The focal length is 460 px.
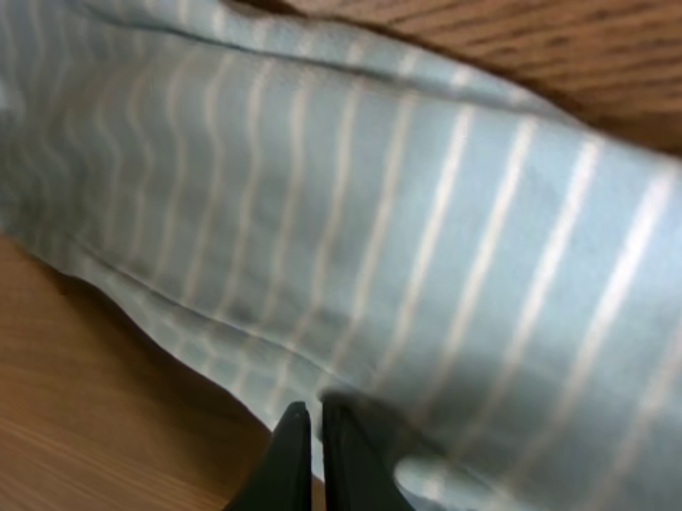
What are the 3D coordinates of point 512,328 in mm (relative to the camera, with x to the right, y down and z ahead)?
(33, 14, 91)

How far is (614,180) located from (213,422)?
15.7cm

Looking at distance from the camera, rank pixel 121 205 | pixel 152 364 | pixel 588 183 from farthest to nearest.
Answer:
pixel 152 364
pixel 121 205
pixel 588 183

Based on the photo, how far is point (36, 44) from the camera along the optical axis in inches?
5.44

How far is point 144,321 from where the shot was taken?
153mm

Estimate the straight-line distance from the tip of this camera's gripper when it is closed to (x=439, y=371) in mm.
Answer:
28

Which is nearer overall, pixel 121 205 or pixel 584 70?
pixel 584 70

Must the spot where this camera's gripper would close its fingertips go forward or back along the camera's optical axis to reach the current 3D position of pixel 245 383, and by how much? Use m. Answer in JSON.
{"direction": "forward", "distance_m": 0.041}

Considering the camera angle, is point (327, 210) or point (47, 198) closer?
point (327, 210)

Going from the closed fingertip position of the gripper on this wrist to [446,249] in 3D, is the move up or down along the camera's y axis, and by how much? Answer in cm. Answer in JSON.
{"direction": "up", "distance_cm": 3.6}

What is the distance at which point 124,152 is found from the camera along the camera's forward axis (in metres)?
0.135

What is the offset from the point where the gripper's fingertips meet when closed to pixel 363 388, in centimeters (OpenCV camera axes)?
(0.9, -0.2, 2.0)

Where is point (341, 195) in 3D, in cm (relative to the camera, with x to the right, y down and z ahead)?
(0.0, -1.3, 10.1)

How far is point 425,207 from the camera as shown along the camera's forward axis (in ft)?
0.300

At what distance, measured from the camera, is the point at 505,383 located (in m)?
0.095

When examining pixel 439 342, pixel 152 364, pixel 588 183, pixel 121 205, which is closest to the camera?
pixel 588 183

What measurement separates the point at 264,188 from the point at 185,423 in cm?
12.2

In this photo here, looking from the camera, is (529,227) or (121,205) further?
(121,205)

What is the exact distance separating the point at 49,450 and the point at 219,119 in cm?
28.0

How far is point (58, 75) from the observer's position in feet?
0.454

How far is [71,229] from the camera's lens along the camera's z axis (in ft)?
0.539

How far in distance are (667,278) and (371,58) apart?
6.5cm

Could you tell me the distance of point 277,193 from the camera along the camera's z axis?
0.364ft

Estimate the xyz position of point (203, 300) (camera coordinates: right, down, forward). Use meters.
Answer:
(-0.042, 0.014, 0.139)

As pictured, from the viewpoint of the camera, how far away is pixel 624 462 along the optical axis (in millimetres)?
88

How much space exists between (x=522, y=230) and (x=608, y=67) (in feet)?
0.097

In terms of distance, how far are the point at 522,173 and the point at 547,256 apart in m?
0.016
